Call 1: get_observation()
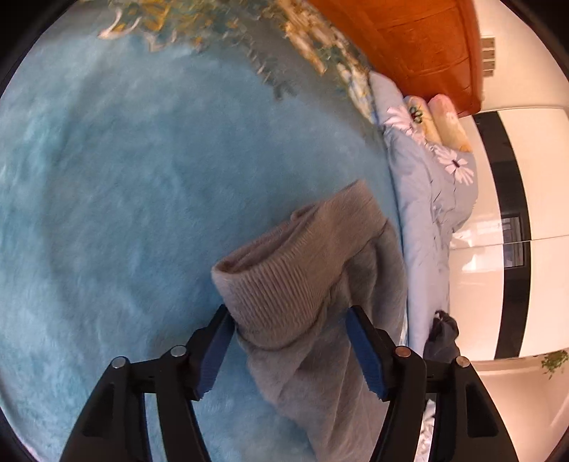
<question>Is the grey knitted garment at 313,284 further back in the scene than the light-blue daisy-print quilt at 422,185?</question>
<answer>No</answer>
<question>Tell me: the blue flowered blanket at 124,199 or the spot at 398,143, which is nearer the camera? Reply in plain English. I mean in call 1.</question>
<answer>The blue flowered blanket at 124,199 is closer to the camera.</answer>
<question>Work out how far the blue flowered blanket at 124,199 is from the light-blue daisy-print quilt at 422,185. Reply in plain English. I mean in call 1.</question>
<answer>That's roughly 50.0 cm.</answer>
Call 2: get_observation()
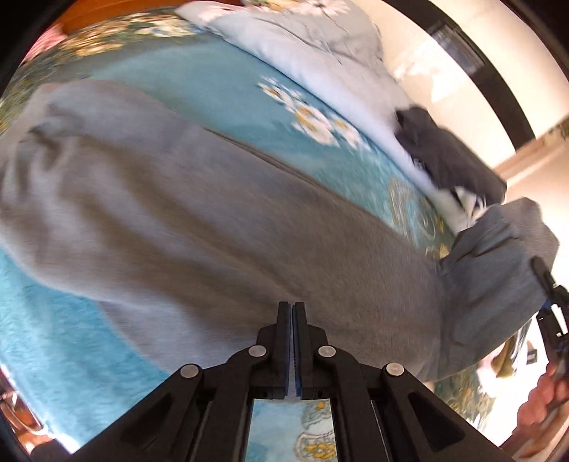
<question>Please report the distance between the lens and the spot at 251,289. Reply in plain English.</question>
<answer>The camera is 14.1 cm from the spot at 251,289.</answer>
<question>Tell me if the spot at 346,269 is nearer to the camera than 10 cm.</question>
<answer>No</answer>
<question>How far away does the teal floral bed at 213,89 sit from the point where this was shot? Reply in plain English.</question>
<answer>Looks like 23.1 cm.</answer>
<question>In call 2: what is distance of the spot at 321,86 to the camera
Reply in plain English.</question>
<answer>Its depth is about 32.9 cm.</answer>
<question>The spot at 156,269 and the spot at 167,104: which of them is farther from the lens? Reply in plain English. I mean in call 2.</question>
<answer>The spot at 167,104 sits farther back.</answer>
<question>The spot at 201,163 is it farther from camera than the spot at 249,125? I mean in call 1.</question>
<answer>No</answer>
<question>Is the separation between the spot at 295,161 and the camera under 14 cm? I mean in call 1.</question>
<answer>No</answer>
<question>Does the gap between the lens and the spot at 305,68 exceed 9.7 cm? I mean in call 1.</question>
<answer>Yes</answer>
